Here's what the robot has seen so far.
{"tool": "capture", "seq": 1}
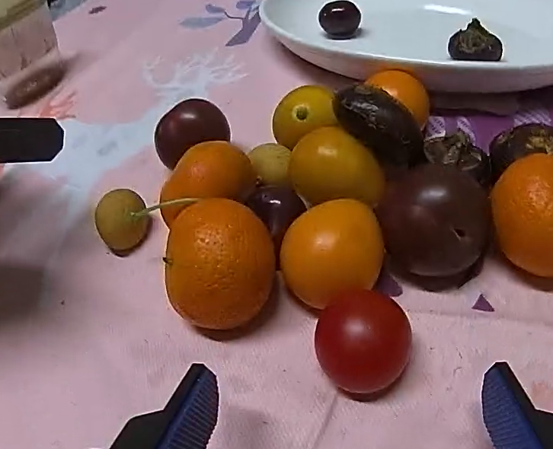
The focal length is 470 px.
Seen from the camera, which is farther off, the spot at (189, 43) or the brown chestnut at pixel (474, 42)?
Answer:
spot at (189, 43)
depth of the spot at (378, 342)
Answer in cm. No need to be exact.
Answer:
13
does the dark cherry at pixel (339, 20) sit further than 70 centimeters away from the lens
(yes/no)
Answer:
no
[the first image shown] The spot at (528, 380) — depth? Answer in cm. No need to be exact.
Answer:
13
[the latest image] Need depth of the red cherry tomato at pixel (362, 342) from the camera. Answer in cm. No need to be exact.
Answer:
13
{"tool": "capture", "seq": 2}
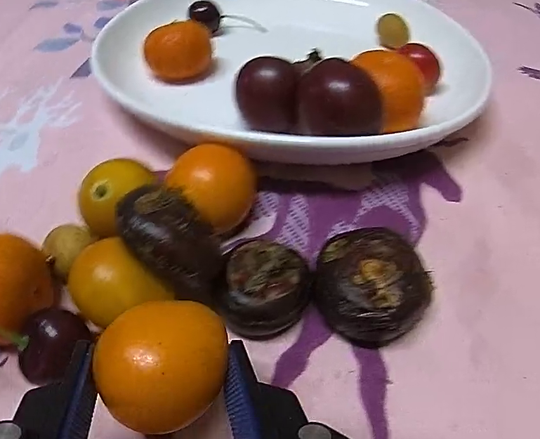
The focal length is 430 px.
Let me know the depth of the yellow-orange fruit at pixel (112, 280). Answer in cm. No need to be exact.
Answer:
14
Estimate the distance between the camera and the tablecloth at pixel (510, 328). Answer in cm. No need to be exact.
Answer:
15
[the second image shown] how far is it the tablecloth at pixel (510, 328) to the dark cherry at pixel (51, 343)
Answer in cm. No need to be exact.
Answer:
17
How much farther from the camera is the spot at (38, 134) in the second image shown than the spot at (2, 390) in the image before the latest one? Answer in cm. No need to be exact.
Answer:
8
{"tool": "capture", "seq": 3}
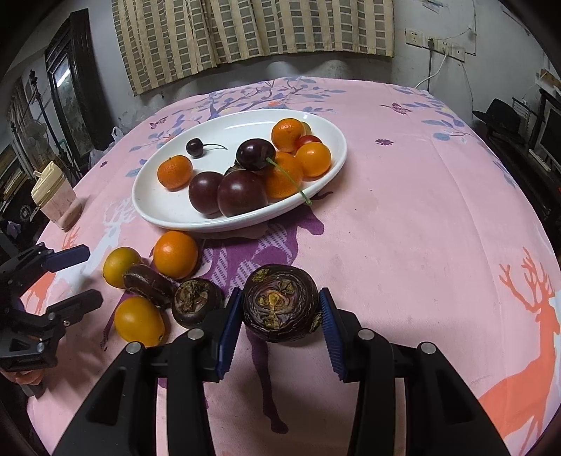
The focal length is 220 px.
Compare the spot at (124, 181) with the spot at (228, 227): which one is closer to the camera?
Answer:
spot at (228, 227)
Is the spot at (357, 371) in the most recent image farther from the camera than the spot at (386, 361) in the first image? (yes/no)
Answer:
no
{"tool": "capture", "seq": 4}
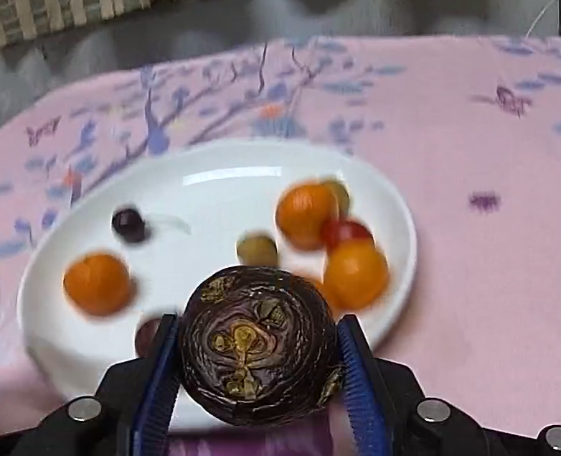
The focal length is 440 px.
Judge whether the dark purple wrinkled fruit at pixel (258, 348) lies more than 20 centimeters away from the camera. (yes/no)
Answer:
no
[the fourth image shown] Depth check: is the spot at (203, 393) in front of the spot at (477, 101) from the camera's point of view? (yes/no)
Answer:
yes
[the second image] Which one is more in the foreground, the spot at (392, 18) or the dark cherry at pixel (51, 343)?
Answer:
dark cherry at pixel (51, 343)
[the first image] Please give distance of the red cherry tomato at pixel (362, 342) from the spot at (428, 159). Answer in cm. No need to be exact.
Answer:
9
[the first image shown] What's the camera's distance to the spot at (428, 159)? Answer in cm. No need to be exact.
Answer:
19
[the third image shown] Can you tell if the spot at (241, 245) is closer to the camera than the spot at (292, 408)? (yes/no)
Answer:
no
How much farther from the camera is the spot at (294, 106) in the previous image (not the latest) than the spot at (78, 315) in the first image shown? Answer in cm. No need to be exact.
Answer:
19
